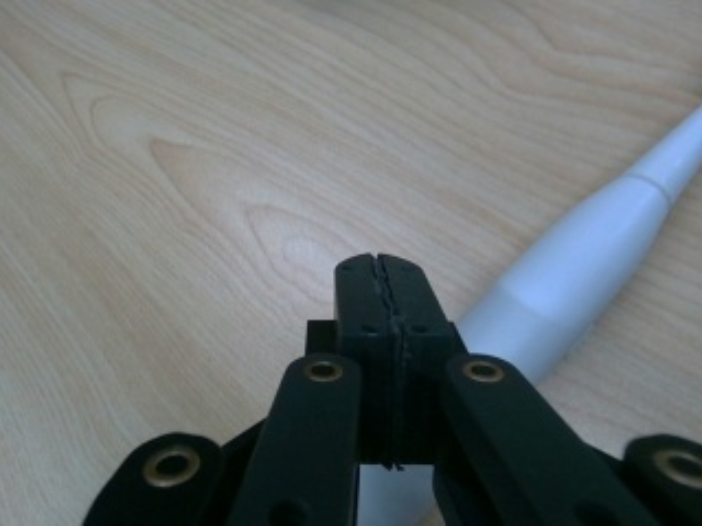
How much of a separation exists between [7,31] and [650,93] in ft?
0.961

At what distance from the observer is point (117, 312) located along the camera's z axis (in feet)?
0.512

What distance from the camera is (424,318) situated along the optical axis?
8.1 cm

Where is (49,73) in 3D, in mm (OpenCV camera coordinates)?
(-141, -89, 217)

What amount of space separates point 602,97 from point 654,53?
1.08 inches

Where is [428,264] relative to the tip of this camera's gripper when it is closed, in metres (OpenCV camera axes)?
(0.019, -0.006, 0.035)

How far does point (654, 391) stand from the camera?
0.408 ft

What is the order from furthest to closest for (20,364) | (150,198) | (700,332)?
(150,198), (20,364), (700,332)

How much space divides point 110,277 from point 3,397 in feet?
0.163

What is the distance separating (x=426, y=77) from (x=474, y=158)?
0.137ft

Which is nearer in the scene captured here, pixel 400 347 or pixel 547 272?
pixel 400 347

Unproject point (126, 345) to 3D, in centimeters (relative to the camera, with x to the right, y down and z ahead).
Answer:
(-7.2, 2.6, 15.1)

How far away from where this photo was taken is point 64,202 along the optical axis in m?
0.180

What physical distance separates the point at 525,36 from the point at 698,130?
7.0 centimetres

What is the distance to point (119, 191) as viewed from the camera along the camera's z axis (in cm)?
17.9

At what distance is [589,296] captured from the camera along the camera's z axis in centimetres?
12.7

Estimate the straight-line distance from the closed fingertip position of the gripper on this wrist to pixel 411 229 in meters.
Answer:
0.047

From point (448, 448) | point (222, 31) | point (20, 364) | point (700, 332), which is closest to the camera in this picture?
point (448, 448)

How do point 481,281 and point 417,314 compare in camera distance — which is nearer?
point 417,314

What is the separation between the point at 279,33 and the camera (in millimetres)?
204

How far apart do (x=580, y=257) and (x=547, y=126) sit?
0.056m

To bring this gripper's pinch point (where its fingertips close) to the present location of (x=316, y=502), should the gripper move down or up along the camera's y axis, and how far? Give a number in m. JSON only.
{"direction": "down", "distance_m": 0.018}

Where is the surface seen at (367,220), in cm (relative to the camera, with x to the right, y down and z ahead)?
(0.5, -1.4, 15.8)

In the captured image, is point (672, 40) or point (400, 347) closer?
point (400, 347)

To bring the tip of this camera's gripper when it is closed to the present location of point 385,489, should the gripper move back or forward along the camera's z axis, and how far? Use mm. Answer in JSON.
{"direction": "back", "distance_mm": 22}

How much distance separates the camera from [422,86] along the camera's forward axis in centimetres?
17.9

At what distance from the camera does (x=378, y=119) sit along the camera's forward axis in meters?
0.175
